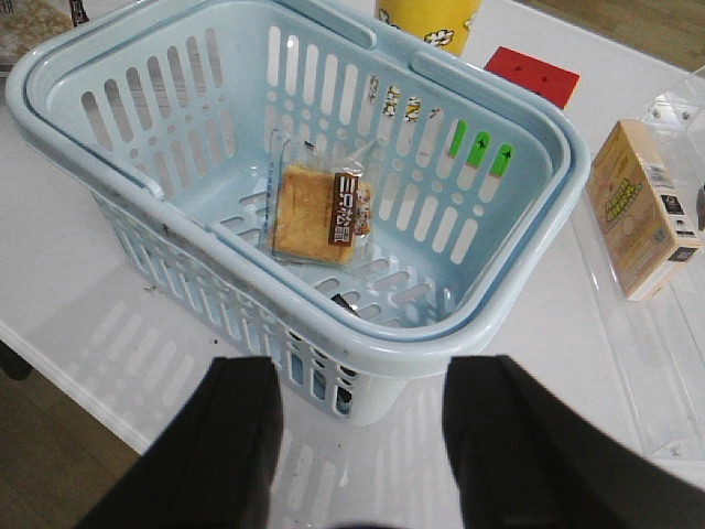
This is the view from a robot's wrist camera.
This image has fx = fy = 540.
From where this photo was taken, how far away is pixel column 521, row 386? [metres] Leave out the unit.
0.097

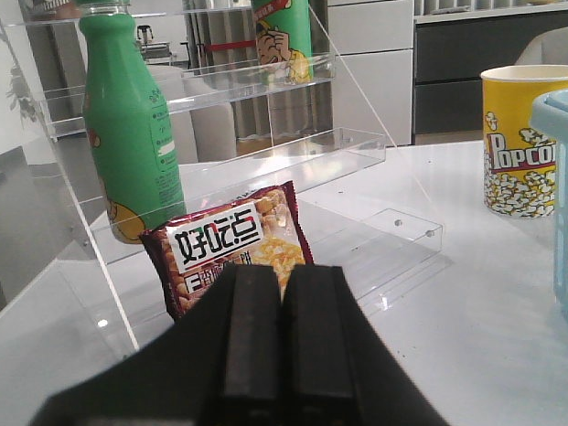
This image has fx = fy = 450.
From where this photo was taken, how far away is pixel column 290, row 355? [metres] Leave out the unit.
0.081

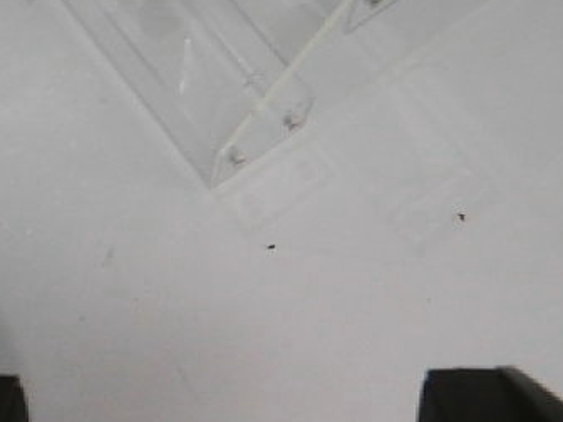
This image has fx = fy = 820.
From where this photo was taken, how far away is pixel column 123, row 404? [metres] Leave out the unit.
0.328

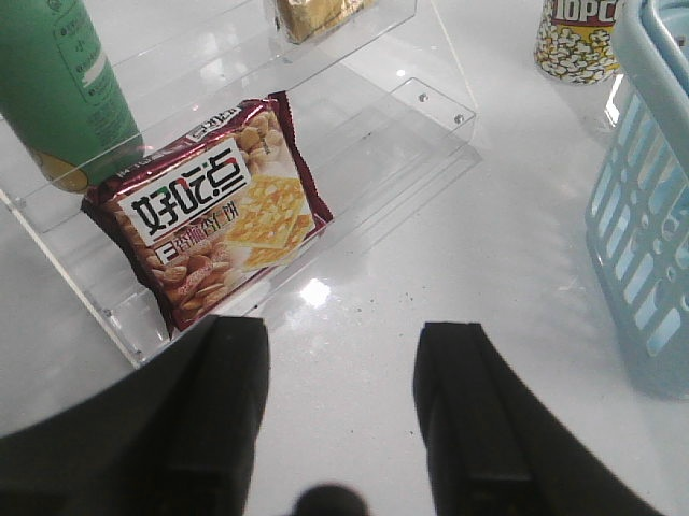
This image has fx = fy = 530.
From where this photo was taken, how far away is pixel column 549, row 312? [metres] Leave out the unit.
0.392

